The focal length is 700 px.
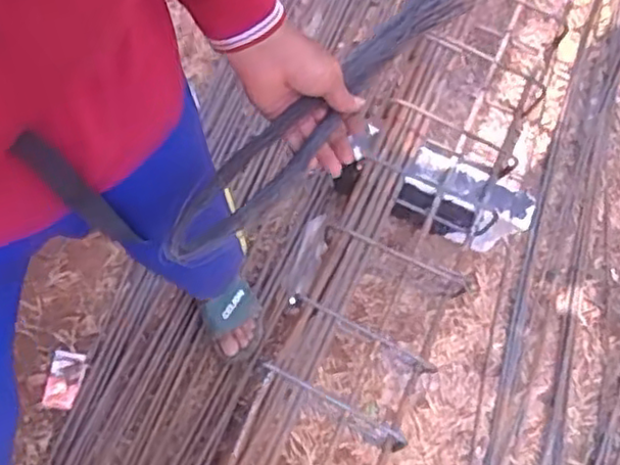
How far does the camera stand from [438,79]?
1310 millimetres

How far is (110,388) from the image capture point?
1.304m

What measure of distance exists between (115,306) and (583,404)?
3.054ft

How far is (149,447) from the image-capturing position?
4.226 feet

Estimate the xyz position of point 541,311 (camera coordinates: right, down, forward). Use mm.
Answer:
(478, 162, 1469)

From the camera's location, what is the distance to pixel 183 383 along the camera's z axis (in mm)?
1327

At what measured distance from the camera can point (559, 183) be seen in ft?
5.176

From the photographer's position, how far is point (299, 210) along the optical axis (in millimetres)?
1458

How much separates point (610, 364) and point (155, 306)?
907 mm

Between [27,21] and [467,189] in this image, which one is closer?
[27,21]

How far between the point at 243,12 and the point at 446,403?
38.65 inches

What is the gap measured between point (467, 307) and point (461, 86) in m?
0.514

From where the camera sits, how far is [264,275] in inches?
55.57

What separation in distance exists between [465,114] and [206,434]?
879 mm

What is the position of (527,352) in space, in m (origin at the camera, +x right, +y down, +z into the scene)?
(0.434, 0.238, 1.423)

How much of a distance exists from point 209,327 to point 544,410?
2.204 ft

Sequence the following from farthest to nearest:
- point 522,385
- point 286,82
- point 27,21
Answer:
point 522,385 → point 286,82 → point 27,21

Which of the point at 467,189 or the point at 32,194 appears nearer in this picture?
the point at 32,194

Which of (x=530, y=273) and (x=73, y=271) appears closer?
(x=73, y=271)

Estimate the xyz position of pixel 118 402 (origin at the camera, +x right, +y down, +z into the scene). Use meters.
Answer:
(-0.354, 0.314, 1.301)

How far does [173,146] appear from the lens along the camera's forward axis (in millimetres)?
714

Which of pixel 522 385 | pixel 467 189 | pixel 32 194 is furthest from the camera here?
pixel 522 385

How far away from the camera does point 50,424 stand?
125.3cm
